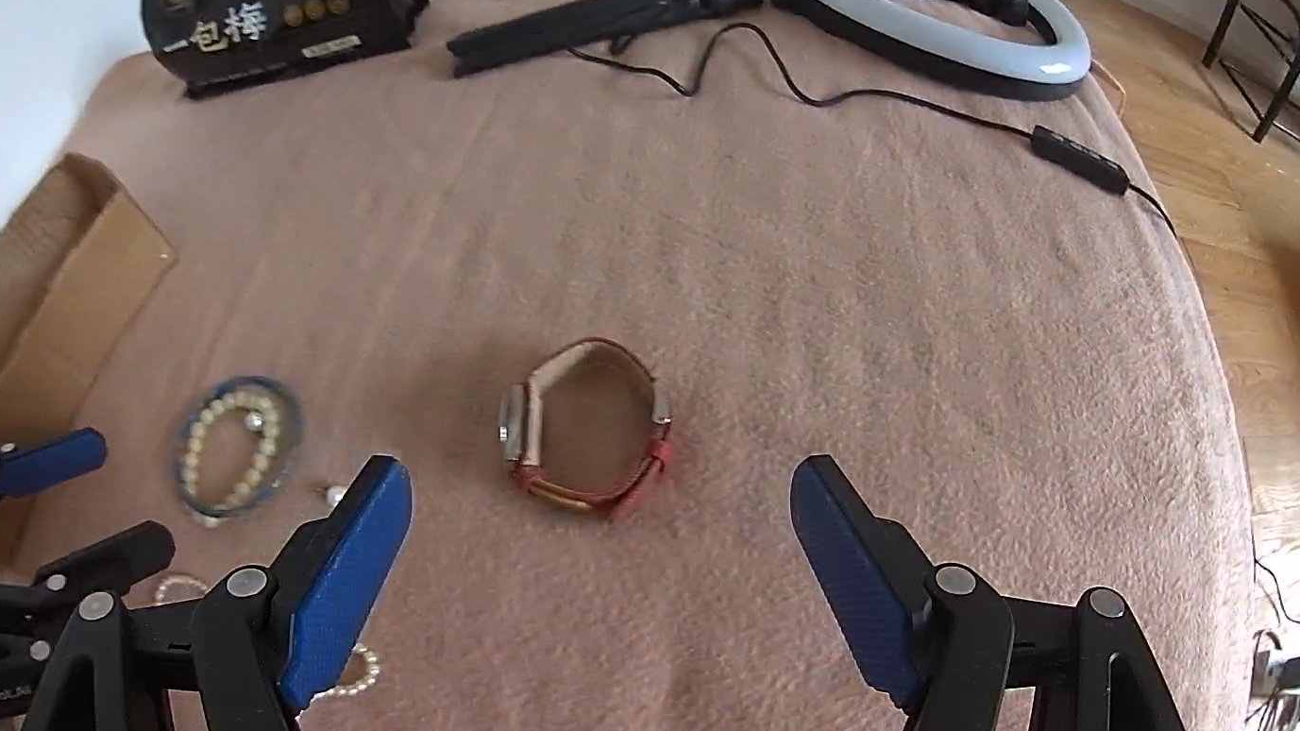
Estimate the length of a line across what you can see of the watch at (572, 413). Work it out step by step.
Real size ≈ 5.7 cm
Edges: (537, 367), (639, 500)
Size in the image = √((639 − 537)² + (500 − 367)²) = 168 px
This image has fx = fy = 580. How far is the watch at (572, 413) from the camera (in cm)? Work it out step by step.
Depth = focal length × real size ÷ size in the image = 580 × 5.7 ÷ 168 = 19.7 cm
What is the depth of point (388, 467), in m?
0.106
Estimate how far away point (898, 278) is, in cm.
22.0
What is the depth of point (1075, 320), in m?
0.195
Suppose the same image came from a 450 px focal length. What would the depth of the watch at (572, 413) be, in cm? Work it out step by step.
Depth = focal length × real size ÷ size in the image = 450 × 5.7 ÷ 168 = 15.3 cm
